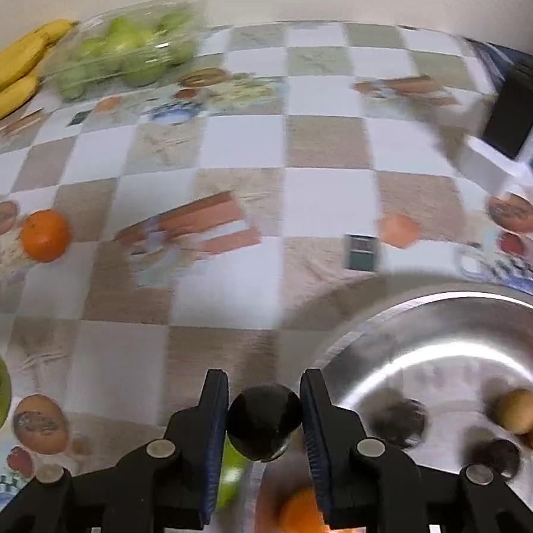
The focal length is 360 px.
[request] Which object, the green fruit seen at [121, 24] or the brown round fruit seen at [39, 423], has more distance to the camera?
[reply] The green fruit.
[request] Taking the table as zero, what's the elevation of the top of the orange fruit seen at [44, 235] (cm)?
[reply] About 3 cm.
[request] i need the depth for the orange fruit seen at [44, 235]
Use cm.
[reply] About 23 cm.
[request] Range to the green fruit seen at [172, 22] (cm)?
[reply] About 33 cm.
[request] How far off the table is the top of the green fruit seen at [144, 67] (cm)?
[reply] About 4 cm.
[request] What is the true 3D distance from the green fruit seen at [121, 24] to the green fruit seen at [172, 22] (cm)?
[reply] About 7 cm.
